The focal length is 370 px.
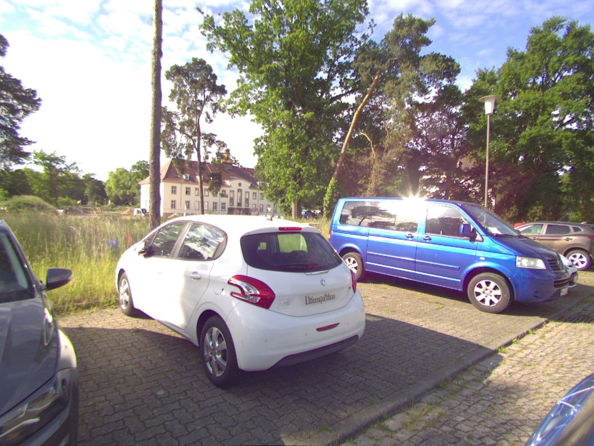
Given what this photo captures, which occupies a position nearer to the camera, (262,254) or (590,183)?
(262,254)

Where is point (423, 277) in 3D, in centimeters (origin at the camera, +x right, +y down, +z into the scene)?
(249, 103, 751)

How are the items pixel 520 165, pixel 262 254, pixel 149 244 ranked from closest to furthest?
pixel 262 254
pixel 149 244
pixel 520 165

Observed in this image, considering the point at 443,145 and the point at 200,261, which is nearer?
the point at 200,261

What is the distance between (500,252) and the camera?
21.5 feet

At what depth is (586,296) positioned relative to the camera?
8.13 m

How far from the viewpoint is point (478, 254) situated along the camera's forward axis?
6.75 m

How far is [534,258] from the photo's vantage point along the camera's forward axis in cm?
642

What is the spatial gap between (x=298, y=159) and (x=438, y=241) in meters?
31.9

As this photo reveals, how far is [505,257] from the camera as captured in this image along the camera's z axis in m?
6.49

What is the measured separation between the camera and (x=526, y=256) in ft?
21.0

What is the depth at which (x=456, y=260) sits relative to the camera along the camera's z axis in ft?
23.0

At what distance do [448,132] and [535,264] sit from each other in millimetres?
47751

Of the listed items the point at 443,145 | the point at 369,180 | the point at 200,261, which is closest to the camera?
the point at 200,261

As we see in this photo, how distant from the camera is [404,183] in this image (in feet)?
173

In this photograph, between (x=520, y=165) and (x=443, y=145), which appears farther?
(x=443, y=145)

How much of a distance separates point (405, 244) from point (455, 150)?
139 ft

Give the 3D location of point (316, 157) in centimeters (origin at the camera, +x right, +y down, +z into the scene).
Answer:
(209, -706, 4159)

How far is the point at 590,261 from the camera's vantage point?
12.9m

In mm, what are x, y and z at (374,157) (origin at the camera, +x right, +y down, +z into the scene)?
(7419, -6064, 36047)

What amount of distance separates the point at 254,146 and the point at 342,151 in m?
35.7

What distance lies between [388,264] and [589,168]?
50.8 m

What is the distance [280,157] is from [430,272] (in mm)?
33992
